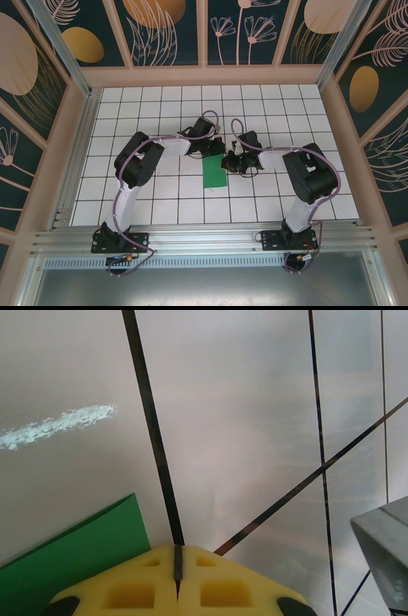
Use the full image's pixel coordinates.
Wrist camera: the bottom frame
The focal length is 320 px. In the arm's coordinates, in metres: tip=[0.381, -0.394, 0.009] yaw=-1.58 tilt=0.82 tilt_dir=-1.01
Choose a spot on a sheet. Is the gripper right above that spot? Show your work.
Sheet: pixel (30, 573)
Going straight down, the gripper lands at: (169, 557)
Error right in the picture ≈ -0.040 m
Error up in the picture ≈ 0.008 m (measured in the arm's xy plane; from this camera angle, the point appears below the landing spot)
Picture right, in the arm's axes = (cos(yaw), sin(yaw)) = (cos(-1.58), sin(-1.58)) = (-0.009, -1.000)
Picture up, in the arm's axes = (-sin(yaw), cos(yaw)) = (1.000, -0.009)
Move = error right × picture right + error up × picture up = -0.040 × (-0.009, -1.000) + 0.008 × (1.000, -0.009) = (0.008, 0.040) m
Target = tip + move = (0.381, -0.394) + (0.008, 0.040) = (0.389, -0.354) m
Length of the move = √(0.008² + 0.040²) = 0.041 m
Lined up (within 0.02 m)? 0.041 ≥ 0.02, so no
